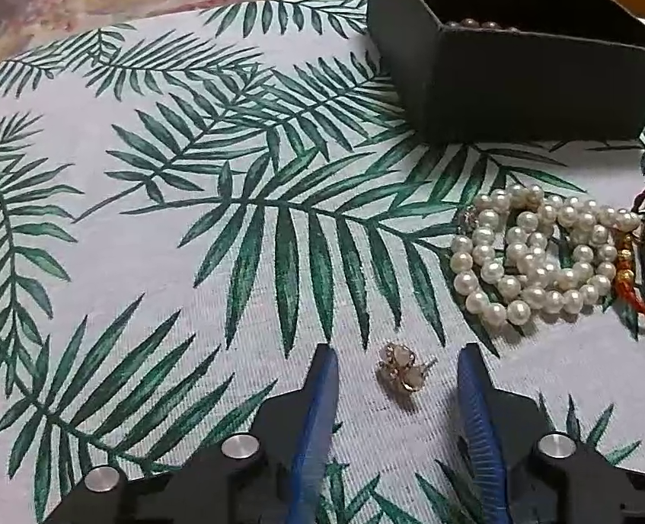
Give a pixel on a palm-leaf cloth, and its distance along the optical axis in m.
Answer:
(172, 196), 0.178 m

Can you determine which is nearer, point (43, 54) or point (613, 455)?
point (613, 455)

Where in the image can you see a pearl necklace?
[530, 257]

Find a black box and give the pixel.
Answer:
(522,81)

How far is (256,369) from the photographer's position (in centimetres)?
13.4

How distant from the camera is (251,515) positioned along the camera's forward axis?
0.230 ft

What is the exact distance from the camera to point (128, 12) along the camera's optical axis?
3.318 ft

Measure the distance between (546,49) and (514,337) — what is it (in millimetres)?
113

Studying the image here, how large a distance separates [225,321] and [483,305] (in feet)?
0.27

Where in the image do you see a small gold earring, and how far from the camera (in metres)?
(404, 371), 0.123 metres

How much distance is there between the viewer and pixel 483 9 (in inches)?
10.04

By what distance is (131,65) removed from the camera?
0.25m

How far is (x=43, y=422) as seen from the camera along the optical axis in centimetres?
12.2

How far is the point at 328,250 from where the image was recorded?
0.529ft

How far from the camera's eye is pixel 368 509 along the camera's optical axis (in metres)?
0.11

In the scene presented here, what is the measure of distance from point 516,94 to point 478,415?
0.465 feet

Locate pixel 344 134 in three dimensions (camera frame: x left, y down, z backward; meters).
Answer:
(-0.009, -0.056, -0.200)

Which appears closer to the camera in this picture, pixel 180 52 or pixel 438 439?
pixel 438 439

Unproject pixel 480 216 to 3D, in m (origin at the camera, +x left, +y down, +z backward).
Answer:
(-0.056, -0.016, -0.161)

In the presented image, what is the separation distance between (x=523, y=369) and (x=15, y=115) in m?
0.28

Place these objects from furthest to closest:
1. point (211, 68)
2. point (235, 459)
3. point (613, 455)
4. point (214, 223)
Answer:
1. point (211, 68)
2. point (214, 223)
3. point (613, 455)
4. point (235, 459)
